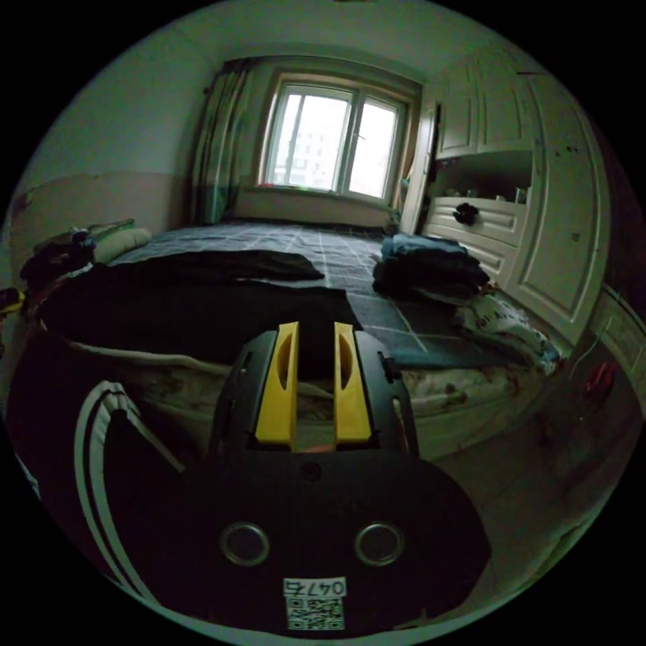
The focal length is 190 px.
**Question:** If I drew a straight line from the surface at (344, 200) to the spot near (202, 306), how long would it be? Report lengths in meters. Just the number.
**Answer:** 2.63

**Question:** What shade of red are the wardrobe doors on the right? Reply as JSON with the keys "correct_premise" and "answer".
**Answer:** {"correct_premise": false, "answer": "The wardrobe doors on the right are not red; they are white or off-white."}

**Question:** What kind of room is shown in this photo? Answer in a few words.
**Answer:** A bedroom

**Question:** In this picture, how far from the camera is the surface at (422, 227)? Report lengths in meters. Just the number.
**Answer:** 1.83

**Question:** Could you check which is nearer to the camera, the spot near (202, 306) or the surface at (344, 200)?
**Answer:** spot near (202, 306)

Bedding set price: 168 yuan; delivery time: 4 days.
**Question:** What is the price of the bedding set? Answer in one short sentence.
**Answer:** The bedding set costs 168 yuan.

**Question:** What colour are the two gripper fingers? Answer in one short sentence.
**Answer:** The gripper fingers are yellow.

